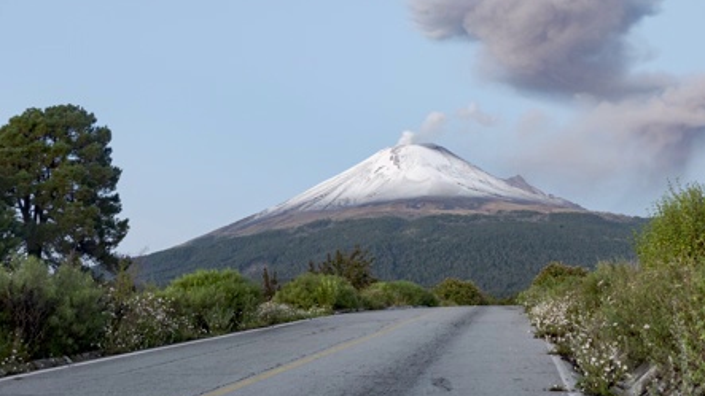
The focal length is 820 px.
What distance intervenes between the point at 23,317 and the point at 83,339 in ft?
4.55

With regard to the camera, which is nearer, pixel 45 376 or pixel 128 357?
pixel 45 376

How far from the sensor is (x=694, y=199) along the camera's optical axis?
53.5 feet

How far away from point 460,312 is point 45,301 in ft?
62.8

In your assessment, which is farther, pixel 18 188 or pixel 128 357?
pixel 18 188

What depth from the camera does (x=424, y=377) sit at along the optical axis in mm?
10760

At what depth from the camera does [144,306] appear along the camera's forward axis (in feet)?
58.8

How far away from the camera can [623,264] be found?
19.0m

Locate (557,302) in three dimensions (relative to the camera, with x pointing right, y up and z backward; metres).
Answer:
(5.38, -2.75, -21.35)

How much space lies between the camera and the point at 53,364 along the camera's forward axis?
43.2ft

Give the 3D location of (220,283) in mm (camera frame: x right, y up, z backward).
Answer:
(-3733, -2436, -23621)

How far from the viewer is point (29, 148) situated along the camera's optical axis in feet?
162

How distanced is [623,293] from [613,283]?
3390mm

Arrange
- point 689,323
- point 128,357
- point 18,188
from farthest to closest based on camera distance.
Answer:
point 18,188 → point 128,357 → point 689,323

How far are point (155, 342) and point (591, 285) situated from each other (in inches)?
404

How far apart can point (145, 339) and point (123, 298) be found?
6.36ft

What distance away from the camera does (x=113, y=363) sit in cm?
1279

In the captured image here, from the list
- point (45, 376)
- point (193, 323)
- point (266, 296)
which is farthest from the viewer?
point (266, 296)

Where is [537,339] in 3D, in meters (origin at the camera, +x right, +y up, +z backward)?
(3.95, -3.03, -17.47)

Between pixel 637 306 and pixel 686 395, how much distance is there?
5427 mm

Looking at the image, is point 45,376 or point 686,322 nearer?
point 686,322

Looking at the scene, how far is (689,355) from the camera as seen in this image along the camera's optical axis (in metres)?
7.17

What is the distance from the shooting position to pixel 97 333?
15.2 meters
